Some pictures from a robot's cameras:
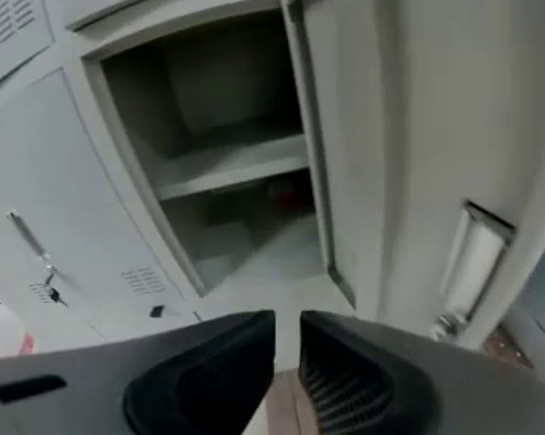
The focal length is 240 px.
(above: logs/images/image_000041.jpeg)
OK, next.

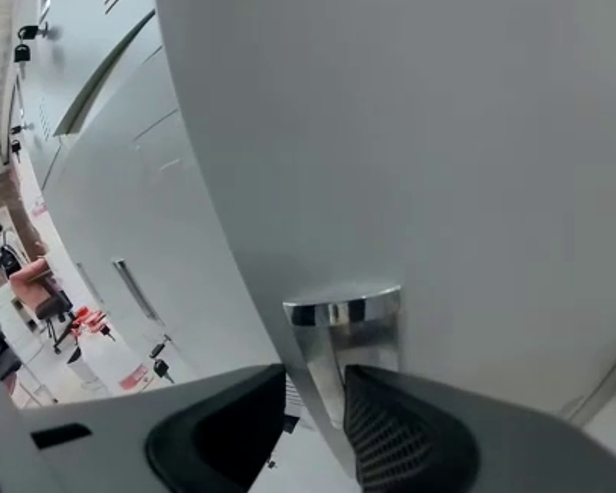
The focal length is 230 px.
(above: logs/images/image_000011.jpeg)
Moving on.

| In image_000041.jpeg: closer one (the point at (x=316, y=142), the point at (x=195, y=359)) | The point at (x=195, y=359) |
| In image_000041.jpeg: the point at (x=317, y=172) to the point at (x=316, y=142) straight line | 4 centimeters |
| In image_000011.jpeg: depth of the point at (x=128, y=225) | 21 centimeters |
